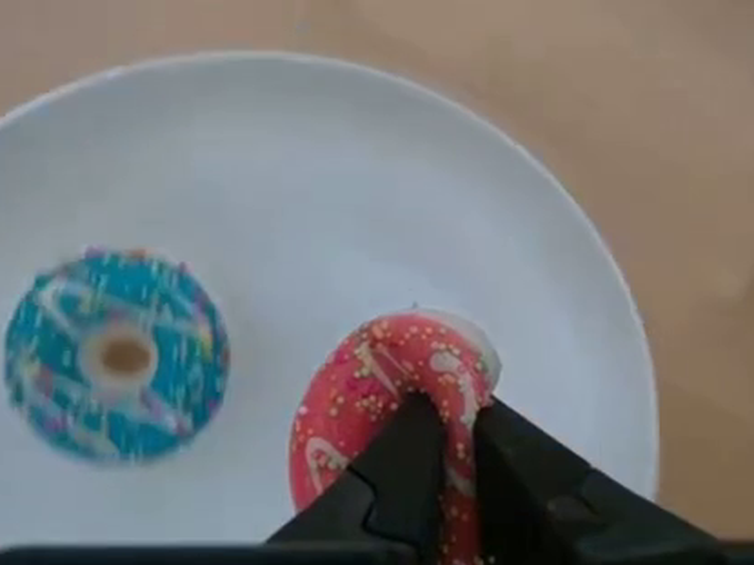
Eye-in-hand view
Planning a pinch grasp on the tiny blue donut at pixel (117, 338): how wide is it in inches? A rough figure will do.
2 in
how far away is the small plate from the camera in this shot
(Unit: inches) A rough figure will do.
6 in
